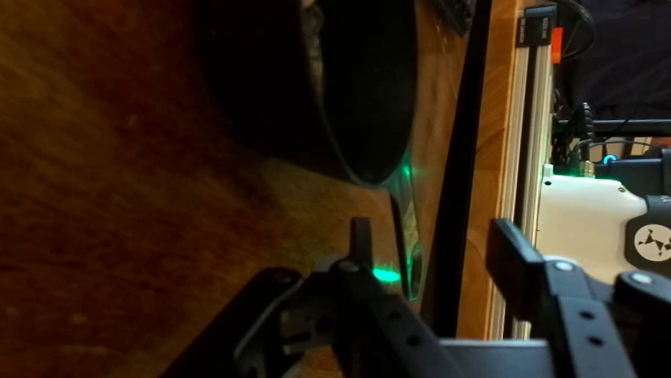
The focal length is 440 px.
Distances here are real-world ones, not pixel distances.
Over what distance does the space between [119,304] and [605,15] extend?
4.843ft

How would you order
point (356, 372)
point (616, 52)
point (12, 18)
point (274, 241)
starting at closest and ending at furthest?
1. point (12, 18)
2. point (356, 372)
3. point (274, 241)
4. point (616, 52)

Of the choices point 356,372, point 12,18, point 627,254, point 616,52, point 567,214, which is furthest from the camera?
point 616,52

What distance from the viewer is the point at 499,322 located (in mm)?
444

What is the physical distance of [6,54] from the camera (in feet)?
0.263

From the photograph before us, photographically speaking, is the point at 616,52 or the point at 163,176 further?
the point at 616,52

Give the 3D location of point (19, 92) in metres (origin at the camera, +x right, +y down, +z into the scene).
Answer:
(-0.058, -0.018, 0.082)

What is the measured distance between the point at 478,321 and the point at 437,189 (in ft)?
0.552

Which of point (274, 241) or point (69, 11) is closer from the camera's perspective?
point (69, 11)

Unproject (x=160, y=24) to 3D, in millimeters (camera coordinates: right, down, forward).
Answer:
(-43, -40, 109)

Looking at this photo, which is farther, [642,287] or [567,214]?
[567,214]

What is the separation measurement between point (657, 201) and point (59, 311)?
0.524 metres

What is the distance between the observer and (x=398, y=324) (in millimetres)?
92

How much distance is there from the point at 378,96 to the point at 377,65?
1.1cm

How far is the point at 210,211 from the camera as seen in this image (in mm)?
127

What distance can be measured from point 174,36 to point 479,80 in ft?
1.439

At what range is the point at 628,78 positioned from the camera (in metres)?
1.190

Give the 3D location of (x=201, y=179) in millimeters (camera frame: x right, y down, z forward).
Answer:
(-38, -3, 124)

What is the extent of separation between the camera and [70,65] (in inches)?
3.55

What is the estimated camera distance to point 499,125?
46.7 centimetres

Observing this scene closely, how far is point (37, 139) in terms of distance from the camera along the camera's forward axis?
8.5cm

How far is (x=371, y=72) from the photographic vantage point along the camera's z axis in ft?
0.517

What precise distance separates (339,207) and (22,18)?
0.139 metres
